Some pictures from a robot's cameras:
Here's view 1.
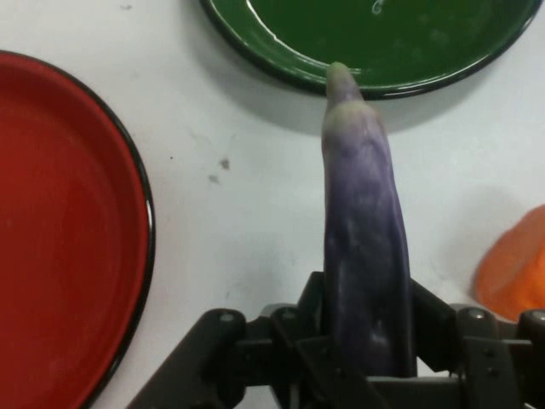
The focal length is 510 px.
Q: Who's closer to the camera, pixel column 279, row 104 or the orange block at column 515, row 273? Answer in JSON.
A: {"estimate": "orange block at column 515, row 273"}
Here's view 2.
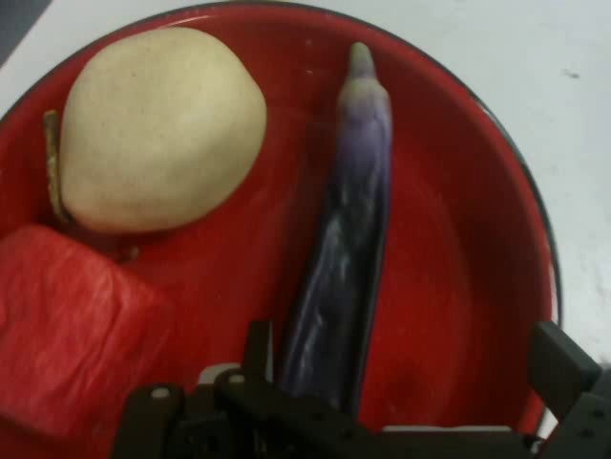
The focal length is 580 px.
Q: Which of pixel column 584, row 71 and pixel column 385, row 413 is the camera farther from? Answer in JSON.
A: {"estimate": "pixel column 584, row 71"}
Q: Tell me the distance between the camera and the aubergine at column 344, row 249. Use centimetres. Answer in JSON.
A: {"estimate_cm": 23.6}
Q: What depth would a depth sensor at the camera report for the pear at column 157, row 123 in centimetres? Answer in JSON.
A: {"estimate_cm": 21.0}
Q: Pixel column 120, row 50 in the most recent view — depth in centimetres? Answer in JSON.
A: {"estimate_cm": 21.9}
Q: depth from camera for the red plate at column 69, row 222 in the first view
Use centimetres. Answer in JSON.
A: {"estimate_cm": 30.8}
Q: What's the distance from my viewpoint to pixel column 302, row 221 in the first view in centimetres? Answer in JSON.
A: {"estimate_cm": 30.6}
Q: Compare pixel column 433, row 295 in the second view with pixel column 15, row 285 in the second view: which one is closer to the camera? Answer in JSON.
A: {"estimate": "pixel column 15, row 285 in the second view"}
